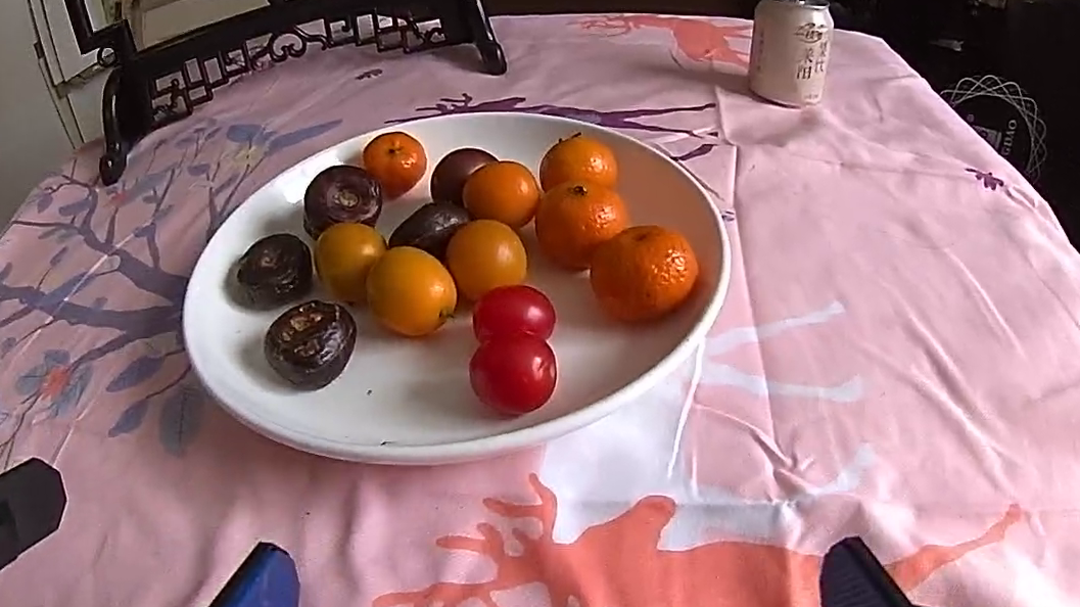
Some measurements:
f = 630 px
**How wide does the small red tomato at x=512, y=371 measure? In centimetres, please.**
3.2

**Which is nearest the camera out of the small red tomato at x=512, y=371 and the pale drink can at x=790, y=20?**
small red tomato

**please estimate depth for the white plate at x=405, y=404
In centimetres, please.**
24.8

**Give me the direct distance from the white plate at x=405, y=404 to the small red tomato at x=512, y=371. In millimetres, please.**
51

